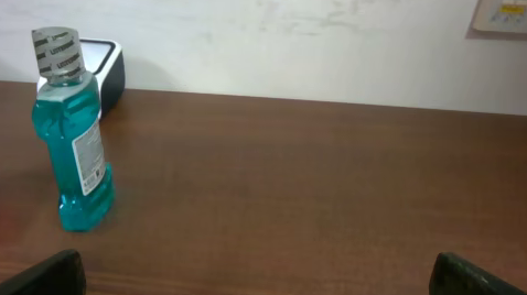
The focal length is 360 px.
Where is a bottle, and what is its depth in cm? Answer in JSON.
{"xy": [66, 107], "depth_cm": 27.2}
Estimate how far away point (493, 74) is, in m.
0.61
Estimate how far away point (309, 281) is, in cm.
29.7
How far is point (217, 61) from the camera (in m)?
0.61
